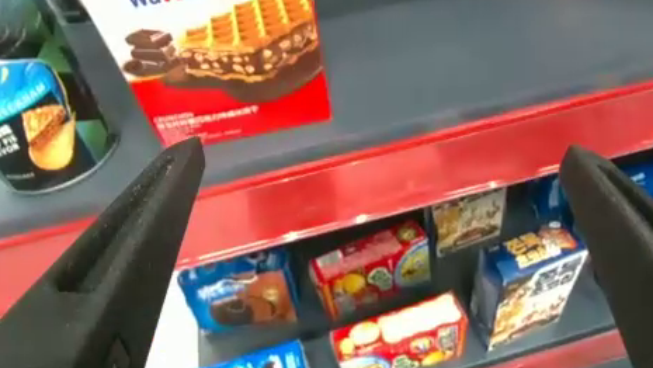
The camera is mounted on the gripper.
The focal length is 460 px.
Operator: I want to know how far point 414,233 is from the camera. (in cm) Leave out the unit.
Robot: 58.4
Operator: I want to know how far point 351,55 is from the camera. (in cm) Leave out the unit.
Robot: 29.9
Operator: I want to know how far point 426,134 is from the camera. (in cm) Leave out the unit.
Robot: 24.7
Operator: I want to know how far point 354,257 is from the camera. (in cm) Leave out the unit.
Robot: 57.4
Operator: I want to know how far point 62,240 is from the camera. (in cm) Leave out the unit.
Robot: 23.6
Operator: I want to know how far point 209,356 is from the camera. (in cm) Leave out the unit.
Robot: 59.3
